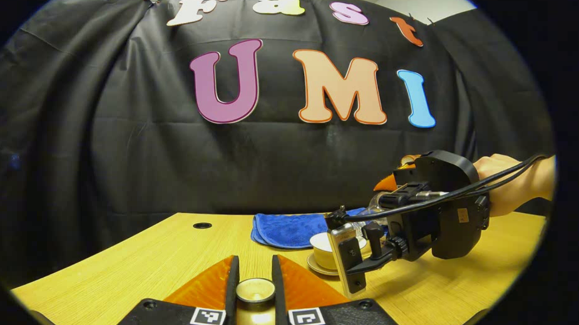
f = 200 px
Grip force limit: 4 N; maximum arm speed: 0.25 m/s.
(1) How far is the desk seen at x=138, y=266 from where the picture was taken? [centimetres]
Solution: ~20.4 cm
(2) Who's closer to the camera, the point at x=116, y=209 or the point at x=143, y=273?
Solution: the point at x=143, y=273
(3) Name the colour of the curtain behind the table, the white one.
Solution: It's black, not white.
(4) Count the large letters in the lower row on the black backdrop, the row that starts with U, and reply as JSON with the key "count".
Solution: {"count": 3}
(5) Need the camera-distance difference: the point at x=338, y=124 minus the point at x=211, y=220. [centimetres]
Solution: ~11.0 cm
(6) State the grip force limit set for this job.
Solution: The grip force limit is 4 N.
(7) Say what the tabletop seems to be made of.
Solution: The tabletop seems to be made of light-coloured wood.
(8) How far away from the viewer does the point at x=178, y=90 sit? [centimetres]
Solution: ~57.1 cm
